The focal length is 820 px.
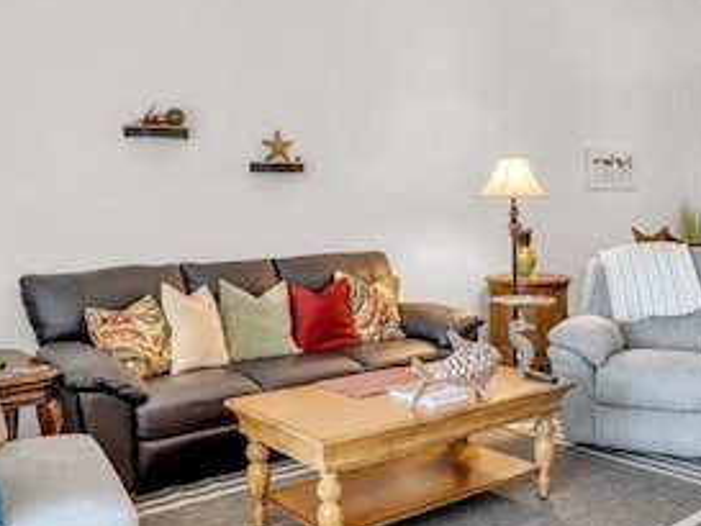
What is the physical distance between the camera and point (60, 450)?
281 cm

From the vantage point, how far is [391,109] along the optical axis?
5409 millimetres

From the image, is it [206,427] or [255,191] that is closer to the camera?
[206,427]

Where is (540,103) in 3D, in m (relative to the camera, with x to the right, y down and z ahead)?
(1.50, -1.26, 6.22)

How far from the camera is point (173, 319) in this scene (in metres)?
4.10

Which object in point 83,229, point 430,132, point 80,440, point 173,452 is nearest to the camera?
point 80,440

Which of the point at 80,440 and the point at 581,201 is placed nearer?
the point at 80,440

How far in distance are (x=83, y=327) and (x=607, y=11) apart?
16.3 feet

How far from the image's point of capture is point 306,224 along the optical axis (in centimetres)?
510

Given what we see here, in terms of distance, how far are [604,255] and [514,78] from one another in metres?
2.19

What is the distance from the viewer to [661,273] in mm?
4174

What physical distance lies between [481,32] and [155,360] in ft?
11.1

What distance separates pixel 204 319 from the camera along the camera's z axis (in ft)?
13.6

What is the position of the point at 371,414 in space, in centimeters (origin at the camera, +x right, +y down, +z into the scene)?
(8, 55, 302)

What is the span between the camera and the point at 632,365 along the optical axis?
12.5 feet

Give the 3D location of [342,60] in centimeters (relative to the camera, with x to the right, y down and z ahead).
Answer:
(-4, -131, 518)

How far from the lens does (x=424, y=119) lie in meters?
5.57

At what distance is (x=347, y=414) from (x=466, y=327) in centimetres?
176

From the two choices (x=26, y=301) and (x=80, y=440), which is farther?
(x=26, y=301)

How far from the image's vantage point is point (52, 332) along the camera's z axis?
4068 millimetres

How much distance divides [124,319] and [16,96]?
1247 millimetres

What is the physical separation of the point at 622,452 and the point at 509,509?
90 centimetres

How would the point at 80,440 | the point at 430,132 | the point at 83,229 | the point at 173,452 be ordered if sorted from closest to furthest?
1. the point at 80,440
2. the point at 173,452
3. the point at 83,229
4. the point at 430,132
